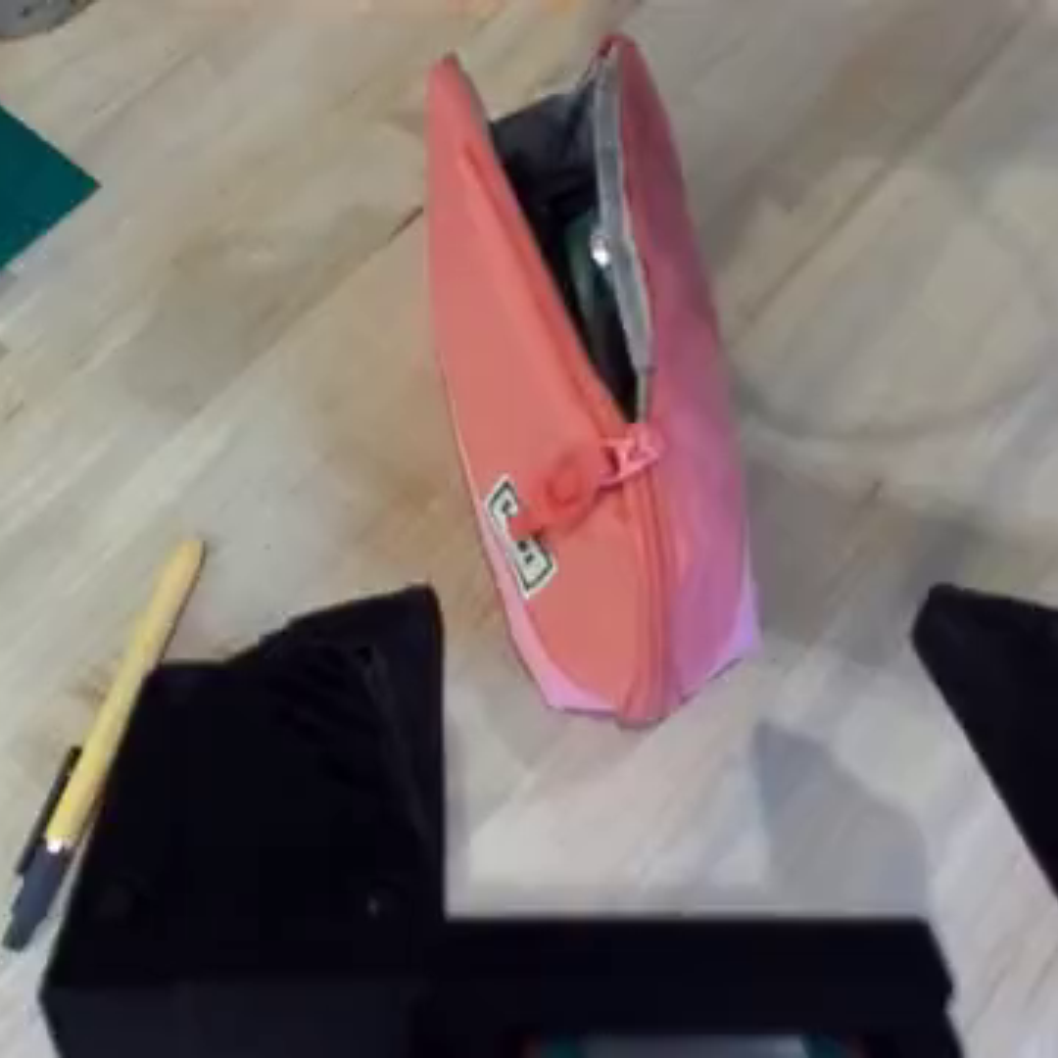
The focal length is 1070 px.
the pink bag aperture needed	8.8 cm.
straight-line distance the pink bag seen at column 574, row 304 to the tan-yellow pen seen at column 51, row 853	24.1 cm.
the pink bag depth	33.8 cm.
